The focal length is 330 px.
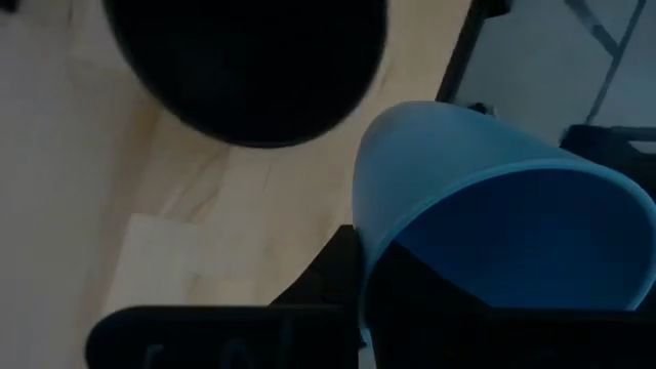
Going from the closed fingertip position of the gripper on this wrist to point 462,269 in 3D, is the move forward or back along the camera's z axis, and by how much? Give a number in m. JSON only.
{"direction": "forward", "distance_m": 0.028}

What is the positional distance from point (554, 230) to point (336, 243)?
8.2 centimetres

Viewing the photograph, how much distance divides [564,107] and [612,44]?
409 mm

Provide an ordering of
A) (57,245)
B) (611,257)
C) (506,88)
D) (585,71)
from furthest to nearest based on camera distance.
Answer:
(585,71) → (506,88) → (57,245) → (611,257)

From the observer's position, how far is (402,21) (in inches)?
9.93

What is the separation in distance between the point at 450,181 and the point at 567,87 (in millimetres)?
1753

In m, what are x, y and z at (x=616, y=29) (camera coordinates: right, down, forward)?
(1.311, -0.727, 1.506)

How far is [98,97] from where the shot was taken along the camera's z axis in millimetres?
181

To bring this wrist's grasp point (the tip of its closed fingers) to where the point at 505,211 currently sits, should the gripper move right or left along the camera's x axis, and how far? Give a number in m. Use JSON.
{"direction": "right", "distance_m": 0.061}

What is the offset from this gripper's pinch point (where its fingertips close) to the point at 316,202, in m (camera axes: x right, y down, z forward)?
(-0.021, -0.008, 0.151)

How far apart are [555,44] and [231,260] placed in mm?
1616

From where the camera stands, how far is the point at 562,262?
0.376 ft

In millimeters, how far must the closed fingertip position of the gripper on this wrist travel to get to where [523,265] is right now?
65

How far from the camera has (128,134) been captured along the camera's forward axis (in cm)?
19.2

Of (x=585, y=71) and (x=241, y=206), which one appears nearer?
(x=241, y=206)

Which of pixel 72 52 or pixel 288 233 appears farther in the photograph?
pixel 288 233

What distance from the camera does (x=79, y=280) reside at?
0.199 m

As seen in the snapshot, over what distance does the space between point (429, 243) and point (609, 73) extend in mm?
1987

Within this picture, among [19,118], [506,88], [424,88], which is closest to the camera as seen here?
[19,118]

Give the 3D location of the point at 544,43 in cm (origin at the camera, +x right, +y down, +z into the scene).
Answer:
(86.0, -57.9, 131.7)

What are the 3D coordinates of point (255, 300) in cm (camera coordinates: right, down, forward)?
(-5.8, 8.8, 25.9)

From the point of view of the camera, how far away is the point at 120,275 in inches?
8.24

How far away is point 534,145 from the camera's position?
3.44 inches

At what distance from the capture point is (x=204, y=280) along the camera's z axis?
235mm

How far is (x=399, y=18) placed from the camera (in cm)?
25.1

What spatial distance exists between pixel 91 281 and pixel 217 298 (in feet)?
0.263

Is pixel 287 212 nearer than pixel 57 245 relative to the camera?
No
